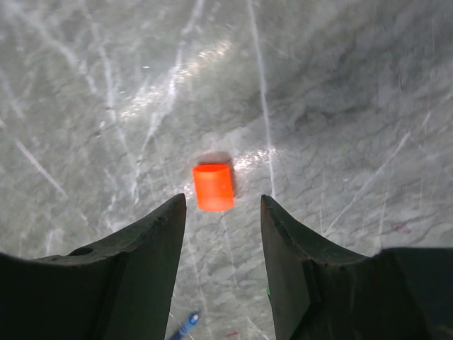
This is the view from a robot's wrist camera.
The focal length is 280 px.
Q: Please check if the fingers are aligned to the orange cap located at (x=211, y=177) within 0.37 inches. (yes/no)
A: No.
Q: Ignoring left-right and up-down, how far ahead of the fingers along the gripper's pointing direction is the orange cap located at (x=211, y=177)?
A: About 1.3 inches along the axis.
